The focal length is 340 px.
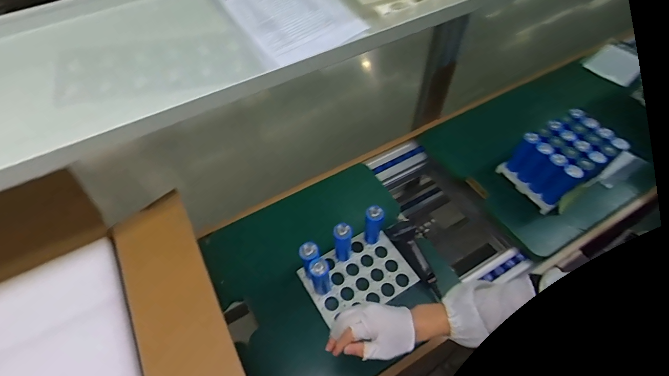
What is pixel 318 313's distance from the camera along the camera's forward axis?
2.674 feet

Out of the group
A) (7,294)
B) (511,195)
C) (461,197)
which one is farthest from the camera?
(461,197)

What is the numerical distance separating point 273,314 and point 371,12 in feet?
2.192

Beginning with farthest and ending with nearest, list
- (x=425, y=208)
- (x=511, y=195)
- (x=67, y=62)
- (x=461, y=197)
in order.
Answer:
(x=425, y=208) → (x=461, y=197) → (x=511, y=195) → (x=67, y=62)

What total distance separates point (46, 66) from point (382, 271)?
719 mm

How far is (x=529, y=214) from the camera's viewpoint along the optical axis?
2.999 ft

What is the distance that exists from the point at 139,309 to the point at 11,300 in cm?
28.8

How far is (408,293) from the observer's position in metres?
0.858

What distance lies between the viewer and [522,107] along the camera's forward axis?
136.3cm

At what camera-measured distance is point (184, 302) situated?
0.561 m

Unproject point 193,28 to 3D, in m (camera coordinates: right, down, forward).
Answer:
(-0.194, -0.219, 0.472)

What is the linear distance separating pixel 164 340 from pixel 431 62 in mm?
1019

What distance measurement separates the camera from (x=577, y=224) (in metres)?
0.910

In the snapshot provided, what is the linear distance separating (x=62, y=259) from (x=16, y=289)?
0.264ft

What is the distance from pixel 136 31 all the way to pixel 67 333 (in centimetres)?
54.3

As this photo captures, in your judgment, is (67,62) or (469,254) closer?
(67,62)

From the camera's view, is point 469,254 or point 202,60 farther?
point 469,254

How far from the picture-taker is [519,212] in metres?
0.921

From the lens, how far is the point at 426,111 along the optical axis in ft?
4.639

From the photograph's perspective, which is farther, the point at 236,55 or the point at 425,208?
the point at 425,208

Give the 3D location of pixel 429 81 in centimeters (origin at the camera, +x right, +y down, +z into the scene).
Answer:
(33.1, -37.2, 119.6)

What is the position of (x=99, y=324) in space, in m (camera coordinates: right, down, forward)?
(-0.440, 0.255, 0.641)

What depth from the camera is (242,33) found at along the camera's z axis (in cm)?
49.3
